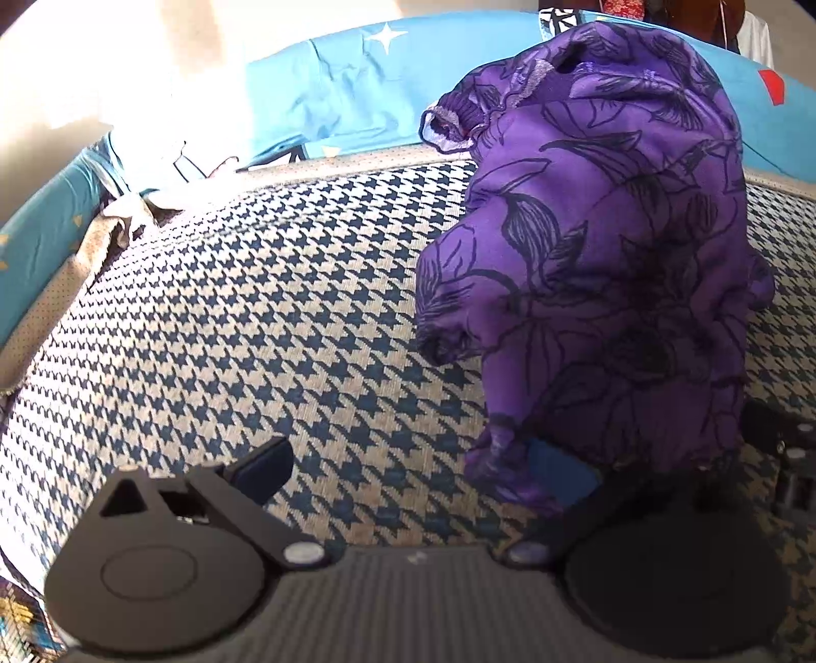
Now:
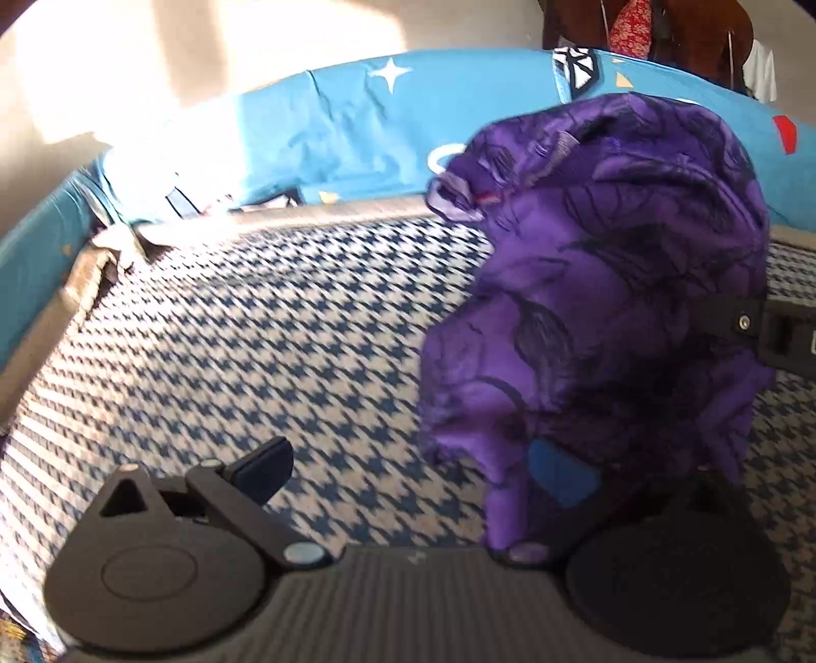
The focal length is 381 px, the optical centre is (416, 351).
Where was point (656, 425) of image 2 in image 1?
[651, 314]
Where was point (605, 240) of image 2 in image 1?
[583, 142]
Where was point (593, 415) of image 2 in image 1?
[585, 296]
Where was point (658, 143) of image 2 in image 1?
[627, 65]
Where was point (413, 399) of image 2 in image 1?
[413, 312]
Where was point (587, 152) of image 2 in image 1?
[564, 78]
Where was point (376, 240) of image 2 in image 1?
[377, 184]
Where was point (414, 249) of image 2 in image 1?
[413, 189]
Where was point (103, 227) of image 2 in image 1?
[113, 199]
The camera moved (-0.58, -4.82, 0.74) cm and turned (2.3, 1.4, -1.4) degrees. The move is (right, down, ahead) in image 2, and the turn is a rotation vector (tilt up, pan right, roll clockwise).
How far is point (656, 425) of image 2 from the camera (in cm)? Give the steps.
In image 1: (651, 314)
Lens distortion: too large to triangulate
Estimated depth ≈ 16.8 cm
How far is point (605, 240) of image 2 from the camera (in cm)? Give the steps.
In image 1: (583, 142)
Lens distortion: too large to triangulate
Estimated depth ≈ 16.6 cm
